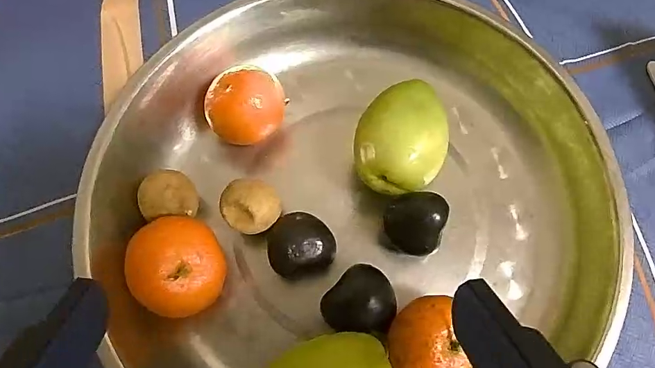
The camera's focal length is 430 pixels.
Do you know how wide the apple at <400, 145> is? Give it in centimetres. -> Maybe 3.8 centimetres.
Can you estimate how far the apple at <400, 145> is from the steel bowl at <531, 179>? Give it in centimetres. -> approx 7.9 centimetres
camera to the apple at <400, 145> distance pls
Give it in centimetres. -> Looks like 15.9 centimetres.
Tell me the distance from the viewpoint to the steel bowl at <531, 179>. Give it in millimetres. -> It's roughly 179 millimetres from the lens.
